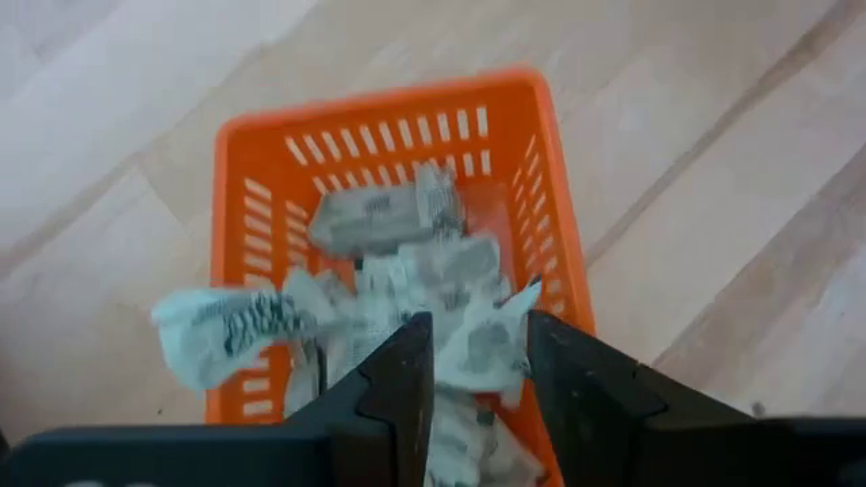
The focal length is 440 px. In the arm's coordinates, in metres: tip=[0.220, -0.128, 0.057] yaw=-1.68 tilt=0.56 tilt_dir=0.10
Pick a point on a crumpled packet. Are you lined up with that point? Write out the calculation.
Crumpled packet: at (474, 338)
Where the gripper would land: (481, 327)
Gap right in the picture ≈ -0.003 m
Gap up in the picture ≈ -0.004 m
Picture right, in the arm's axes = (cos(yaw), sin(yaw)) = (cos(-1.68), sin(-1.68)) = (-0.109, -0.994)
Picture up, in the arm's axes = (-sin(yaw), cos(yaw)) = (0.994, -0.109)
Move = gap right · picture right + gap up · picture up = -0.003 · (-0.109, -0.994) + (-0.004) · (0.994, -0.109) = (-0.004, 0.003) m
Target = tip + move = (0.220, -0.128) + (-0.004, 0.003) = (0.216, -0.125) m
Length of the move = √((-0.004)² + 0.003²) = 0.005 m
Lined up (within 0.02 m)? 0.005 < 0.02, so yes
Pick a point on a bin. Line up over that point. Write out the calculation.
Bin: at (533, 217)
Where the gripper would land: (481, 327)
Gap right in the picture ≈ 0.019 m
Gap up in the picture ≈ 0.038 m
Picture right, in the arm's axes = (cos(yaw), sin(yaw)) = (cos(-1.68), sin(-1.68)) = (-0.109, -0.994)
Picture up, in the arm's axes = (-sin(yaw), cos(yaw)) = (0.994, -0.109)
Move = gap right · picture right + gap up · picture up = 0.019 · (-0.109, -0.994) + 0.038 · (0.994, -0.109) = (0.036, -0.023) m
Target = tip + move = (0.220, -0.128) + (0.036, -0.023) = (0.256, -0.151) m
Length of the move = √(0.036² + (-0.023)²) = 0.043 m
Lined up to begin with (within 0.02 m)? 0.043 ≥ 0.02, so no
